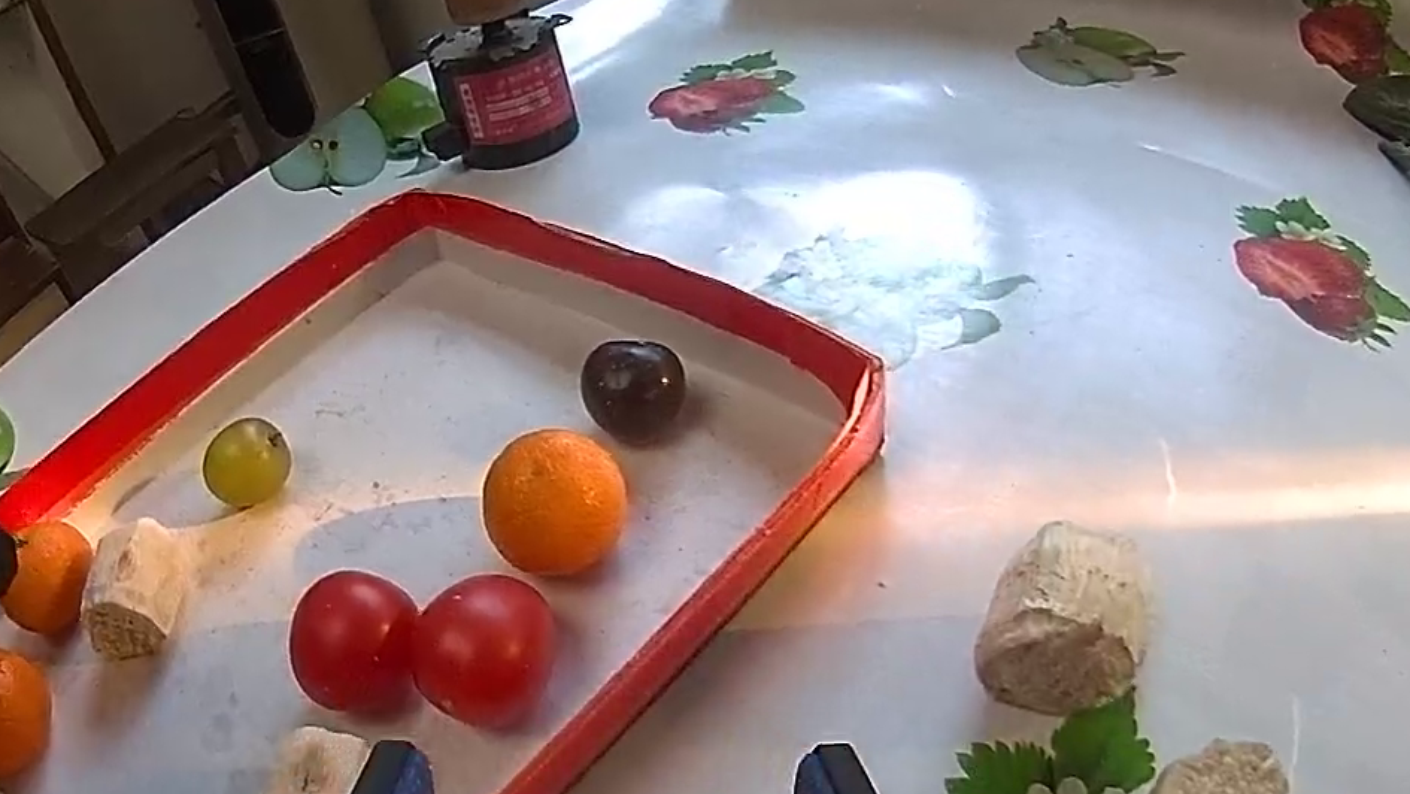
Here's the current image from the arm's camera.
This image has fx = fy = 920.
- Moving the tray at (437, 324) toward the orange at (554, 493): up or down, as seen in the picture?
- Down.
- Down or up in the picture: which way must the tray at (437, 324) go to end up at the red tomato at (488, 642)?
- Down.
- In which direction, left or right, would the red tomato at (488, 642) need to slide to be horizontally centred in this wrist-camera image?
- Right.
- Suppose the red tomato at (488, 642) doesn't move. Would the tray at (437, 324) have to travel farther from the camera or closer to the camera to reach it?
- Closer.
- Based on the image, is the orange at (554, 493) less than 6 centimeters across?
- Yep.
